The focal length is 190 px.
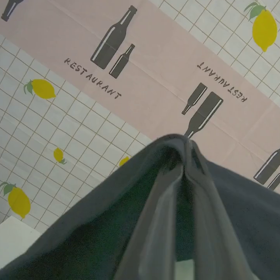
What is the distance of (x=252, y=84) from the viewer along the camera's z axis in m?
0.514

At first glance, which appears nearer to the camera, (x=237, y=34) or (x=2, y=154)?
(x=237, y=34)

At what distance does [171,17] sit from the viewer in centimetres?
50.8

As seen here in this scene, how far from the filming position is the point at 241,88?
521 mm

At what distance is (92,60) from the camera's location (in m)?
0.575

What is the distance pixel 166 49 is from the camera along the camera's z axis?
0.530m

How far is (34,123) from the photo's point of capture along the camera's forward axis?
0.651 metres

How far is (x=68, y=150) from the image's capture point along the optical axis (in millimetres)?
649

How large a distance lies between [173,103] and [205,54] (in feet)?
0.544

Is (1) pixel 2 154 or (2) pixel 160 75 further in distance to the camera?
(1) pixel 2 154

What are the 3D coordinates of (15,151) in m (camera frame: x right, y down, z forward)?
(-0.393, 0.037, 0.683)

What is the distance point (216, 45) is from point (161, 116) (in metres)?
0.262

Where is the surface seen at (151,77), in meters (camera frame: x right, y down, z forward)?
(0.033, -0.183, 0.555)

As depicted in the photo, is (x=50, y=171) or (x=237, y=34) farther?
(x=50, y=171)

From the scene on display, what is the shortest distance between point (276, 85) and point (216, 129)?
224 millimetres

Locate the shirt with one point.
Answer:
[278,221]

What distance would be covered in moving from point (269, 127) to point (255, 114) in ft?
0.211

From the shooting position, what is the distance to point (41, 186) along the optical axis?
0.693m
